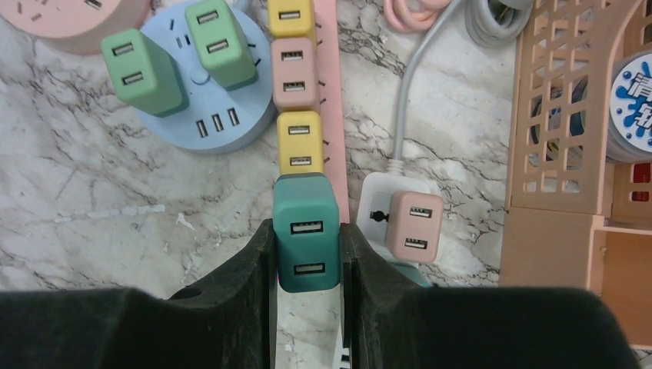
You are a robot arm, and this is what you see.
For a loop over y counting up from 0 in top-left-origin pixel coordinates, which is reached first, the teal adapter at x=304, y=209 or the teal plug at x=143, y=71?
The teal plug.
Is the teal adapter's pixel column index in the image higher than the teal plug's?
Yes.
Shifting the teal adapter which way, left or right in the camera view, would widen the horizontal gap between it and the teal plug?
Right.
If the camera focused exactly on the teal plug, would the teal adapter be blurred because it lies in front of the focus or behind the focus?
In front of the focus.
